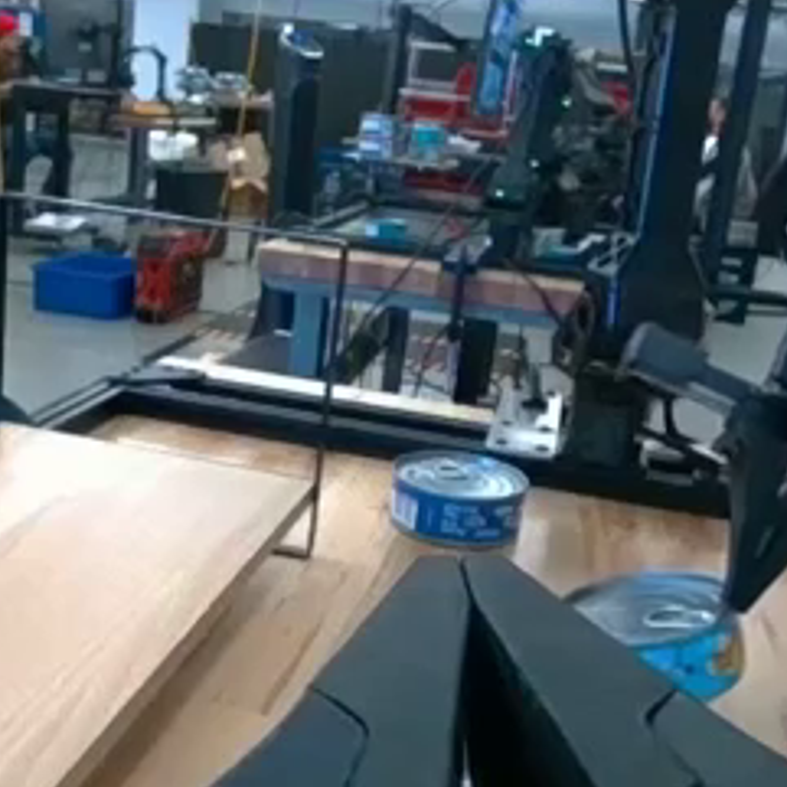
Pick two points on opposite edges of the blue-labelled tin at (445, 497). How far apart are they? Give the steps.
Physical span ~ 7.8 cm
Edges: (393, 491), (519, 507)
Apparent span = sqrt((519 - 393)**2 + (507 - 491)**2) = 127 px
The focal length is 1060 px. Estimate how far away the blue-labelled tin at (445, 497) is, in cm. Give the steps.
Distance from the camera = focal length * physical span / apparent span = 1060 * 7.8 / 127 = 65.1 cm
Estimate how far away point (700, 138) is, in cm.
67.6
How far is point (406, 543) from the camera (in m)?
0.636
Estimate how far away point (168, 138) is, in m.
4.017
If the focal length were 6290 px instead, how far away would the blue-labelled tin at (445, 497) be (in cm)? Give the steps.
Distance from the camera = focal length * physical span / apparent span = 6290 * 7.8 / 127 = 386.3 cm
